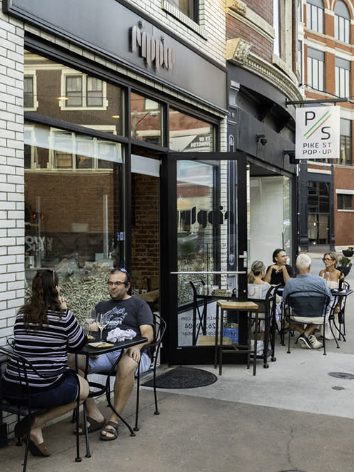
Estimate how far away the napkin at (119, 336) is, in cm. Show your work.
Edge pixels: (105, 338), (136, 333)
Actual size ≈ 27.4 cm
Size in the image = √((136 − 105)² + (338 − 333)²) = 31 px
Focal length ≈ 610 px
Depth = focal length × actual size ÷ size in the image = 610 × 27.4 ÷ 31 = 539.2 cm
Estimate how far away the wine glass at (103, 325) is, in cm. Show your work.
Edge pixels: (101, 313), (101, 340)
Actual size ≈ 25.0 cm
Size in the image = 340 − 313 = 27 px
Depth = focal length × actual size ÷ size in the image = 610 × 25.0 ÷ 27 = 564.8 cm
